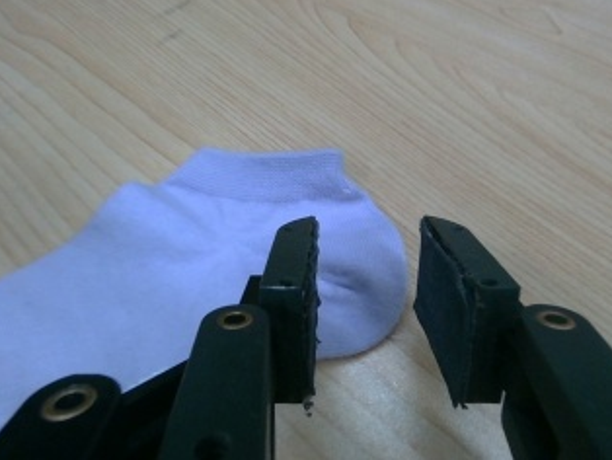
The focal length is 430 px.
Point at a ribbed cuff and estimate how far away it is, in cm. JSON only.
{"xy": [273, 176], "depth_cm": 15.3}
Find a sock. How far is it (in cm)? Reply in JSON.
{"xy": [96, 310], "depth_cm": 13.0}
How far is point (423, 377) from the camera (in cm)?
11.6
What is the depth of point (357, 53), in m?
0.19
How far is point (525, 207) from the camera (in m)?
0.14
